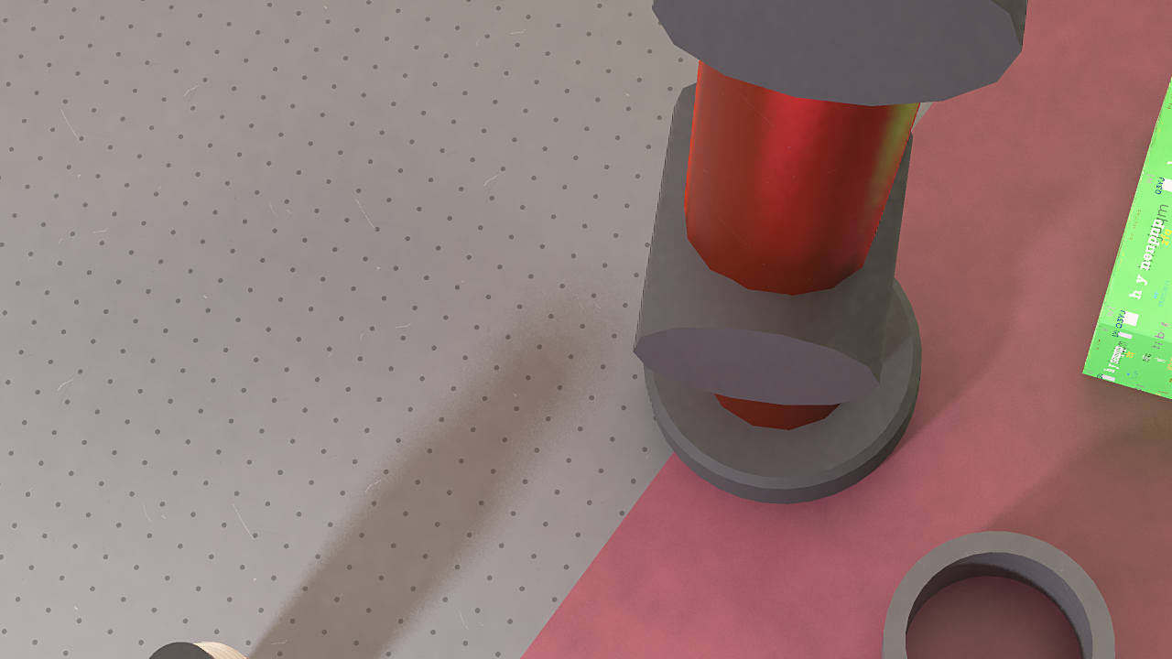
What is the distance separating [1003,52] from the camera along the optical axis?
58.9 centimetres

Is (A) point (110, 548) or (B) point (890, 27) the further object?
(A) point (110, 548)

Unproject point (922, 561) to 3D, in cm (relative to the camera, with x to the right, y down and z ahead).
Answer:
(14.0, 9.6, 98.3)

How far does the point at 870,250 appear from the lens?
0.87m

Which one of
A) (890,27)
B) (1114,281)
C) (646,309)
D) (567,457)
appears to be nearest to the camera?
(890,27)

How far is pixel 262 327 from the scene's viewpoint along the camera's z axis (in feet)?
3.59

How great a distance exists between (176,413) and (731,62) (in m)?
0.53

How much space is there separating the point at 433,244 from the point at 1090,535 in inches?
12.82

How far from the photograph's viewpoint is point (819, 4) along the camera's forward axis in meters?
0.58

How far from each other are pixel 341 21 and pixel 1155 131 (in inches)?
15.29

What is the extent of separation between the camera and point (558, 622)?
1039mm

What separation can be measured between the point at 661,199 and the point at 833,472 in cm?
17.8

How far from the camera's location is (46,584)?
1068 mm

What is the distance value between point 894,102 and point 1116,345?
40.3 cm

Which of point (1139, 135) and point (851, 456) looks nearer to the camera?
point (851, 456)

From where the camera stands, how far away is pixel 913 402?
1.02m

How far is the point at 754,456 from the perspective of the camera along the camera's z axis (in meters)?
1.02

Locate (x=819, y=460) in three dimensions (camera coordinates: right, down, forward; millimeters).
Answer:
(100, 56, 1014)

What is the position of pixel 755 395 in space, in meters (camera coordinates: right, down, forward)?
(0.066, 0.026, 0.921)

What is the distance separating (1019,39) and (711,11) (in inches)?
3.02

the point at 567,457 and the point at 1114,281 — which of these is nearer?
the point at 1114,281

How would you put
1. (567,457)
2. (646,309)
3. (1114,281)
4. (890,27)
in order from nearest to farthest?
(890,27), (646,309), (1114,281), (567,457)

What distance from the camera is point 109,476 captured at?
1.08m
